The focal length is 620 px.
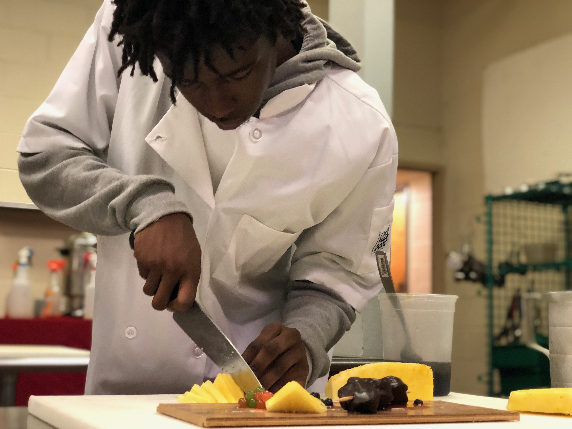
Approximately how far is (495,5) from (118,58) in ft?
12.9

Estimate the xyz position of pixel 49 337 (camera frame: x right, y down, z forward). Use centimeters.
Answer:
(-102, 53, 268)

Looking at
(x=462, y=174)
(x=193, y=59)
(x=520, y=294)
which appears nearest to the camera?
(x=193, y=59)

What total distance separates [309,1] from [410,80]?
112 centimetres

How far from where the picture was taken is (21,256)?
3.21m

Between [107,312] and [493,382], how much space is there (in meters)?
3.14

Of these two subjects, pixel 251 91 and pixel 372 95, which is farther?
pixel 372 95

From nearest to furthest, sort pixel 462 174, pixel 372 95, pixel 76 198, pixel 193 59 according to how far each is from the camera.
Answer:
pixel 193 59, pixel 76 198, pixel 372 95, pixel 462 174

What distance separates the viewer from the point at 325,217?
1093mm

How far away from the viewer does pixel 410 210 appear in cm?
472

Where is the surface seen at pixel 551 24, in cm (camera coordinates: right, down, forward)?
(168, -120, 390)

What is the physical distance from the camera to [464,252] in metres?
3.85

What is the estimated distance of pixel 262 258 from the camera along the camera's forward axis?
42.3 inches

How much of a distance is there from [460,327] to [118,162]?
144 inches

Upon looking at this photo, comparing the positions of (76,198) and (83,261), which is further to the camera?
(83,261)

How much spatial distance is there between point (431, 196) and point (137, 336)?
3821 mm

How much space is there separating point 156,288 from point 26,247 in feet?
9.47

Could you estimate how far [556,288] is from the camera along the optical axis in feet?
12.5

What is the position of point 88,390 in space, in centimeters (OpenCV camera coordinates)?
(-34, 30, 106)

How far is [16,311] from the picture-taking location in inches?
117

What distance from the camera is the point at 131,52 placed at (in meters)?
0.86

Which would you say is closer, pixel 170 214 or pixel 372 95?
pixel 170 214

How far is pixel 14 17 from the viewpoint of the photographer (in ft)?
10.4
